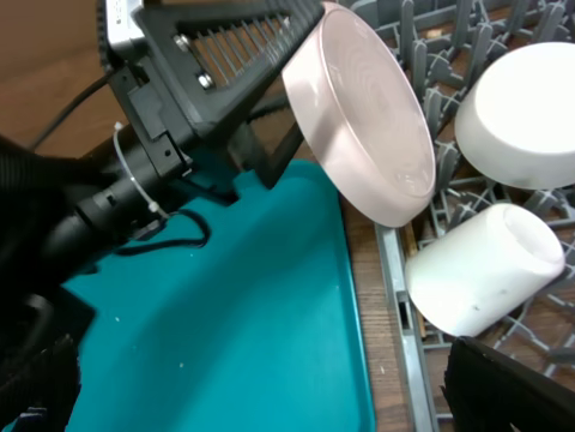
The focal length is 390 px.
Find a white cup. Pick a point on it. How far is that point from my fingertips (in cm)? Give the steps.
Where the fingertips would meet: pixel (260, 357), depth ≈ 9.5 cm
White cup: pixel (486, 265), depth ≈ 24.8 cm
Ahead = object depth - fingertip depth = 24.8 - 9.5 = 15.3 cm
Right of the fingertips ≈ 14.5 cm
Down from the fingertips ≈ -0.2 cm
Total distance = √(ahead² + right² + down²) = √(15.3² + 14.5² + (-0.2)²) = 21.1 cm
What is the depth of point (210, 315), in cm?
41.2
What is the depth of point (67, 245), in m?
0.21
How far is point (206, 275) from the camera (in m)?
0.43
